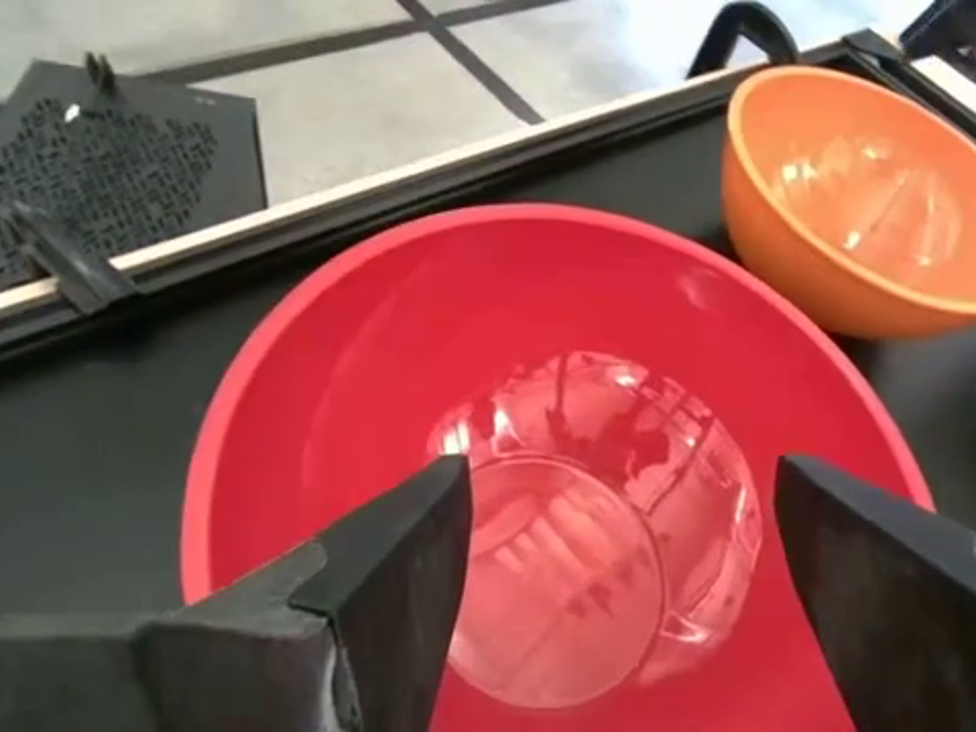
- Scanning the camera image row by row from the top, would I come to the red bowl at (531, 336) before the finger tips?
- Yes.
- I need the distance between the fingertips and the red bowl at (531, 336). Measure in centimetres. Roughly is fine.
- 20 cm.
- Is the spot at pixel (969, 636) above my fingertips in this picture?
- No.
